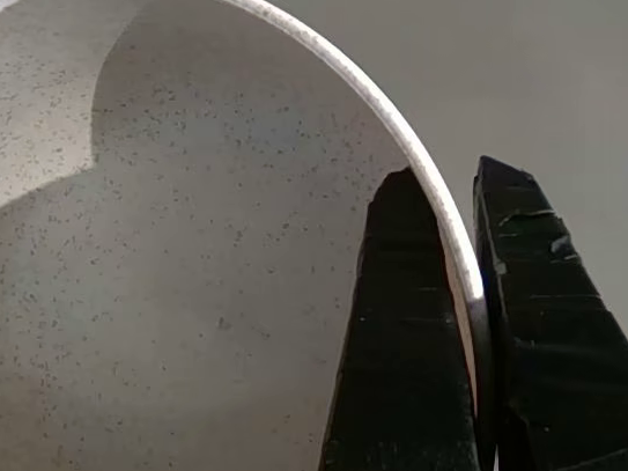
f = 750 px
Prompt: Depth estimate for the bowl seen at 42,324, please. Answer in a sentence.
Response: The camera is 7.2 in from the bowl seen at 42,324.

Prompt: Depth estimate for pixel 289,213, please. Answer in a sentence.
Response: The camera is 6.4 in from pixel 289,213.

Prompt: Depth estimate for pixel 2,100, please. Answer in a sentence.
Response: The camera is 6.4 in from pixel 2,100.

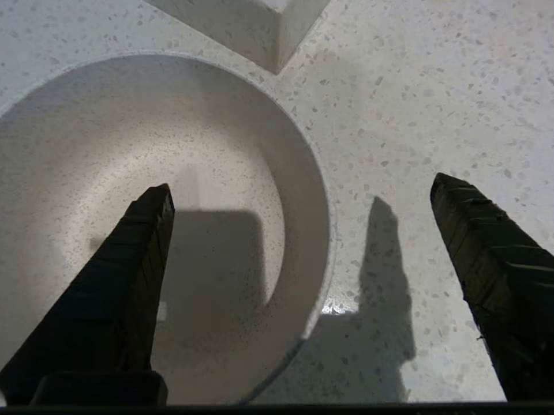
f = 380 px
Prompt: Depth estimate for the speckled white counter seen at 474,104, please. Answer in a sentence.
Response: The camera is 8.3 in from the speckled white counter seen at 474,104.

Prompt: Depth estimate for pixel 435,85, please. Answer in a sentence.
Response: The camera is 8.3 in from pixel 435,85.

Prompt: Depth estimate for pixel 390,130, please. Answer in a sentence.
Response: The camera is 8.0 in from pixel 390,130.

